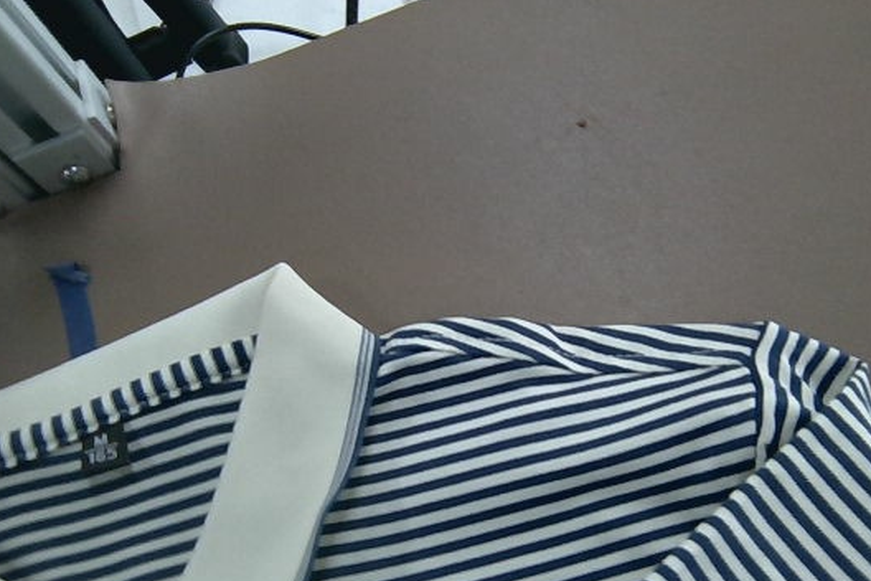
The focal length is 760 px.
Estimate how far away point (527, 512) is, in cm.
22.0
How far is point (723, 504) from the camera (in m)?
0.202
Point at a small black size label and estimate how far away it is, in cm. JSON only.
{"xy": [103, 456], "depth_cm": 23.7}
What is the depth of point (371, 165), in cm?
26.9
